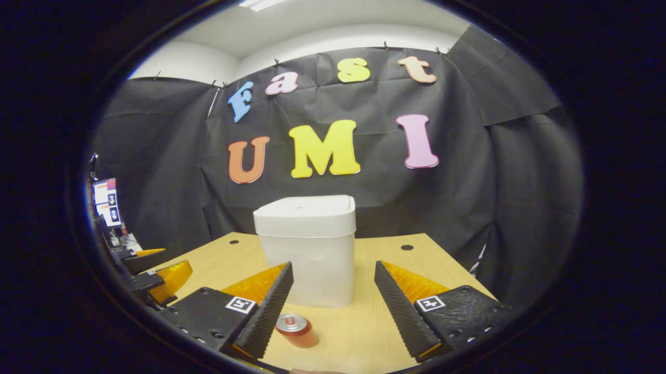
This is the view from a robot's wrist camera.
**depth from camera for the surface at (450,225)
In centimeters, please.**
67.5

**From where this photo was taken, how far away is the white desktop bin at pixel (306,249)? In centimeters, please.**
28.9

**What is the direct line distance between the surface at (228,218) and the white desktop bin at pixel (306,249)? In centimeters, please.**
92.0

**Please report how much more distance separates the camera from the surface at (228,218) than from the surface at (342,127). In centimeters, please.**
16.8

